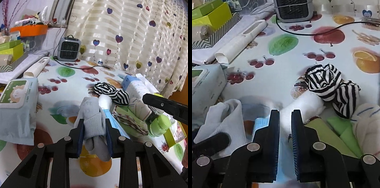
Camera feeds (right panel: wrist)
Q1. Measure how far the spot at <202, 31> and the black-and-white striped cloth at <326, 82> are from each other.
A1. 466 millimeters

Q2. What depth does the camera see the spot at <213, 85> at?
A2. 301 millimeters

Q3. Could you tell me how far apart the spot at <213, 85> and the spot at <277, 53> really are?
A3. 174 millimeters

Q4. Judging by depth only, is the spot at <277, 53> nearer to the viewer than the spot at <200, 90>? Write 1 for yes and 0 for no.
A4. 0

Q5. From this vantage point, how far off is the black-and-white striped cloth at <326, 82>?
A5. 246 millimeters

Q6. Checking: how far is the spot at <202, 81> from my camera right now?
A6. 280 millimeters

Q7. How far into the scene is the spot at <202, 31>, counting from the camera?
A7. 477 millimeters

